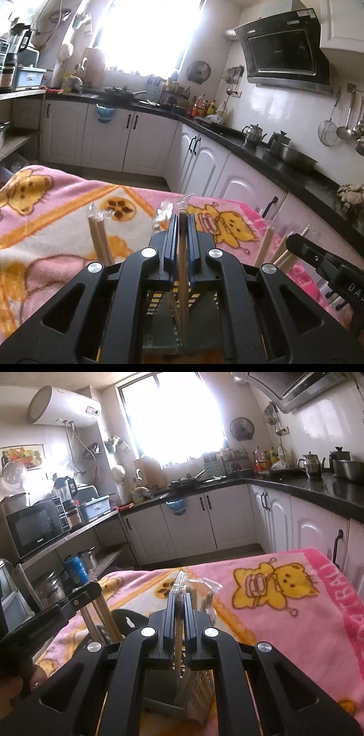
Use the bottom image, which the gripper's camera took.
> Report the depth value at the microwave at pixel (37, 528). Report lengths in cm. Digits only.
74.4
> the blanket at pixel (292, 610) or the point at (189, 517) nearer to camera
blanket at pixel (292, 610)
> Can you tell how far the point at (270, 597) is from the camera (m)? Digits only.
0.332
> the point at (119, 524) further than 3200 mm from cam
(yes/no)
no
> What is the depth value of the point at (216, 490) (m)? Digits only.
1.416
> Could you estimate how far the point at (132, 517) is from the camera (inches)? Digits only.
64.6
